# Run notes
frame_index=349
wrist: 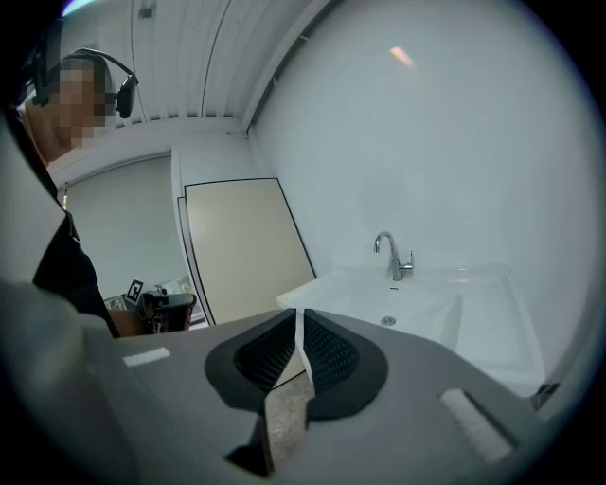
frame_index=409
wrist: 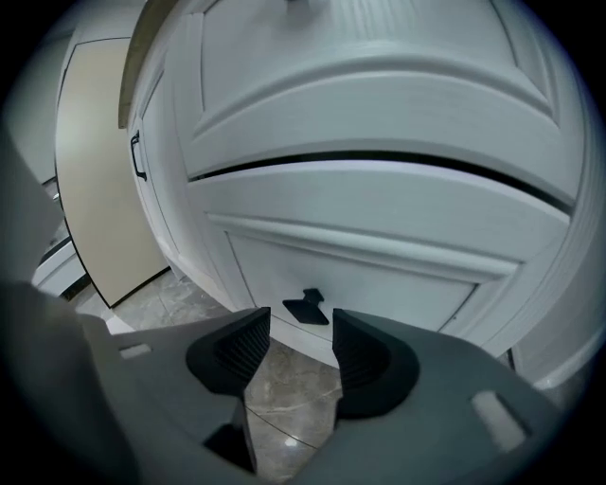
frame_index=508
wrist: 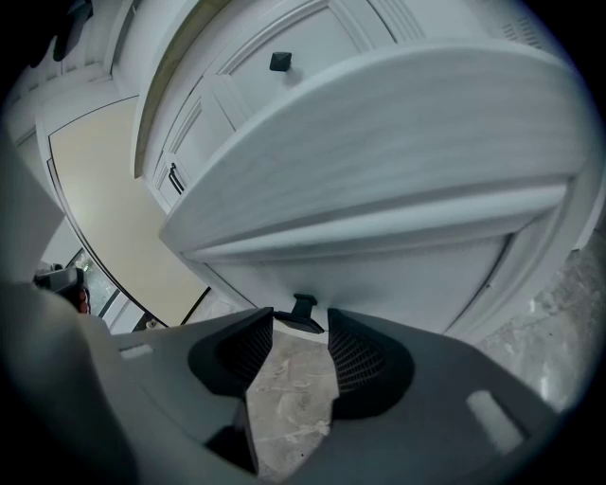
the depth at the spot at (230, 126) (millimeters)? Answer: 215 millimetres
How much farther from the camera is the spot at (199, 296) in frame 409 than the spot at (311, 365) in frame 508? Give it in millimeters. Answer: 207 millimetres
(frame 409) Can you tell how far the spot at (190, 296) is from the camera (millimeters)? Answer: 512 millimetres
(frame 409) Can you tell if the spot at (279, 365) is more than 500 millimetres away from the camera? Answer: no
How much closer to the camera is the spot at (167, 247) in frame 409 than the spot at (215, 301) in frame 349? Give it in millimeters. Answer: 513 millimetres
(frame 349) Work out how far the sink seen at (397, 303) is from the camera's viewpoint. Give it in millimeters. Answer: 479 millimetres
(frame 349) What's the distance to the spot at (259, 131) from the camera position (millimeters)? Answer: 1584 millimetres
